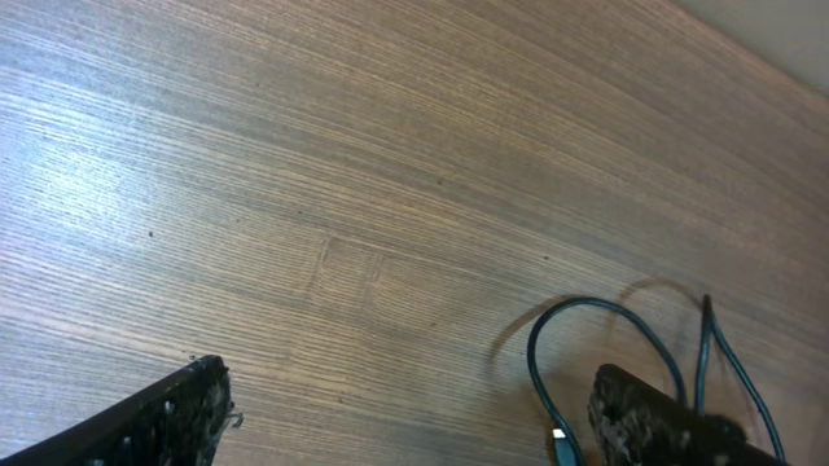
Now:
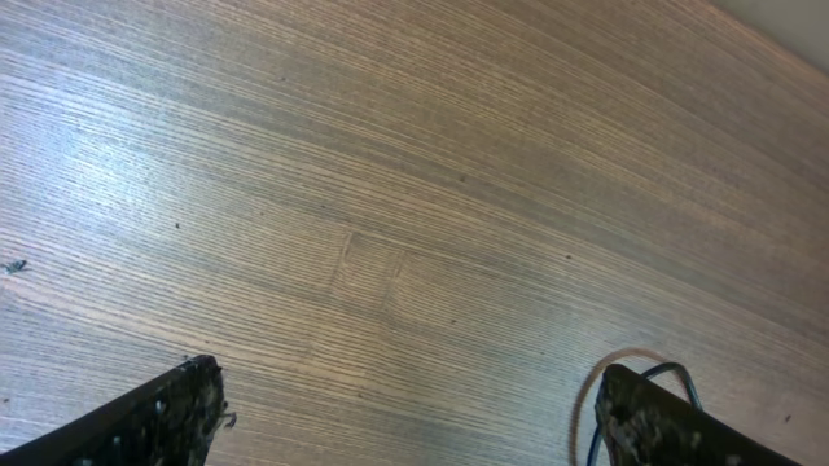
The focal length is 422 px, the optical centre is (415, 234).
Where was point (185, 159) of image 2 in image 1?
[158, 167]
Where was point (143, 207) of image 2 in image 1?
[114, 216]
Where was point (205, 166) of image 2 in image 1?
[178, 173]
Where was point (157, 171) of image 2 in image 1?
[129, 179]
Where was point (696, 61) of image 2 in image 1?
[666, 64]
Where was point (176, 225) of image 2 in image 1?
[150, 234]
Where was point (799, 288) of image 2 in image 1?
[768, 282]
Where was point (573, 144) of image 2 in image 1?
[548, 146]
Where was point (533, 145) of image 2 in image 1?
[508, 148]
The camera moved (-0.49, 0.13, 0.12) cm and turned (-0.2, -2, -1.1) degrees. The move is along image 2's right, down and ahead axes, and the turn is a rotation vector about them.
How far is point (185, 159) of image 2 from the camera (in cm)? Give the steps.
Match in image 1: (158, 167)
Lens distortion: small
Corrected for the turn = (158, 167) rotated by (0.2, 2, 1.1) degrees = (179, 162)
Parallax in x = 179 − 185 = -6 px, too small to triangulate
Depth ≈ 24.8 cm
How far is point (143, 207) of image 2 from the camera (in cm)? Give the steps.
Match in image 1: (114, 216)
Lens distortion: small
Corrected for the turn = (114, 216) rotated by (0.2, 2, 1.1) degrees = (136, 209)
Parallax in x = 136 − 143 = -7 px, too small to triangulate
Depth ≈ 24.1 cm
